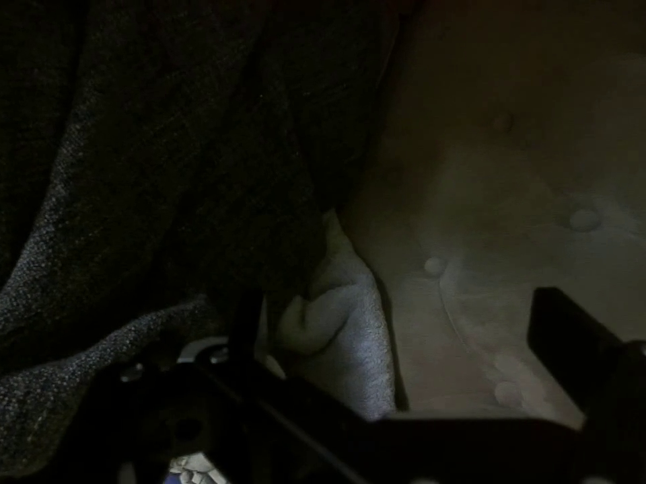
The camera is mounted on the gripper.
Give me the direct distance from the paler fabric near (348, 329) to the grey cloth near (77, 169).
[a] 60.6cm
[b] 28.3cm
b
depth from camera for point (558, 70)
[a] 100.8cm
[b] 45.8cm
b
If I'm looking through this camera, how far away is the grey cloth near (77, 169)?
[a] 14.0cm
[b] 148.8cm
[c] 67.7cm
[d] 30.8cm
d
